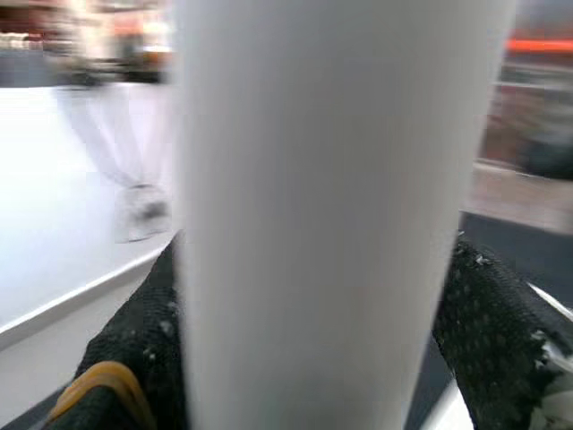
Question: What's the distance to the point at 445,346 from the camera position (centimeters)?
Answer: 7.3cm

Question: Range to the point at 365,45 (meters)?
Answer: 0.042m

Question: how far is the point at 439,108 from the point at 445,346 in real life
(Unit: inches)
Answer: 2.0in

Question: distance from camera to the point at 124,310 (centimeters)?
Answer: 6.1cm

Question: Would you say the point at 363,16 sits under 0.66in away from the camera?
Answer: No

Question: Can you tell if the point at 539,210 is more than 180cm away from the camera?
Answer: No

